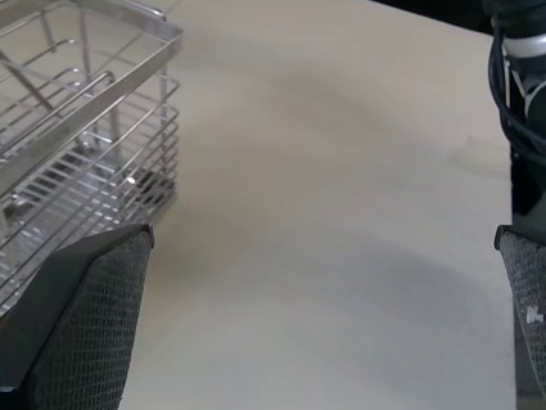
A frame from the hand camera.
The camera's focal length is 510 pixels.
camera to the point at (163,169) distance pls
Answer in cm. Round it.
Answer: about 34 cm
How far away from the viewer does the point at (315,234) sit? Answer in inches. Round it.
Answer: about 15 in
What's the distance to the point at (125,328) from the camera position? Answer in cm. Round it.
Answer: about 9 cm
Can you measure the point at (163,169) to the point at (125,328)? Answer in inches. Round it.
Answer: about 10 in
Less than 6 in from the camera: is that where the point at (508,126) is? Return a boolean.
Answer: false
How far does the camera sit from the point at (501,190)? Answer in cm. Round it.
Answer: about 44 cm
